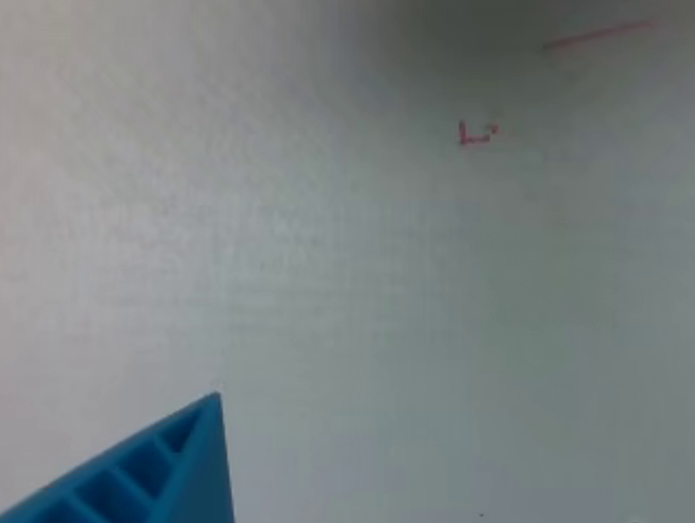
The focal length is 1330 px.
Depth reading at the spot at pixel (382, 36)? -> 14.9 inches.
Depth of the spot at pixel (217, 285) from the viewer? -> About 15.9 inches.
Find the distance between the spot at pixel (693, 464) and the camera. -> I'd estimate 16.0 inches.
